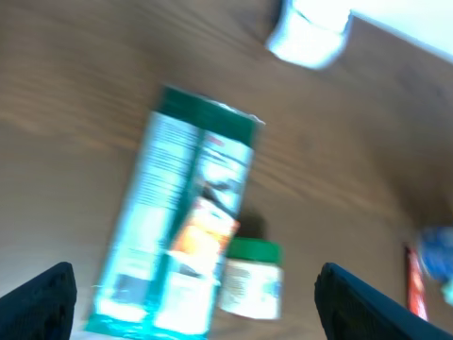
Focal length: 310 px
Quick one: is the green-lidded Knorr jar seen at x=250, y=288 under 3.6 cm wide?
=> No.
Can you measure the green-lidded Knorr jar seen at x=250, y=288 to the green packet seen at x=154, y=298? (Unit: cm) Roughly is fine.
=> approx 11 cm
What's the camera's distance to the green packet seen at x=154, y=298? (Unit: cm) Roughly is fine.
=> About 34 cm.
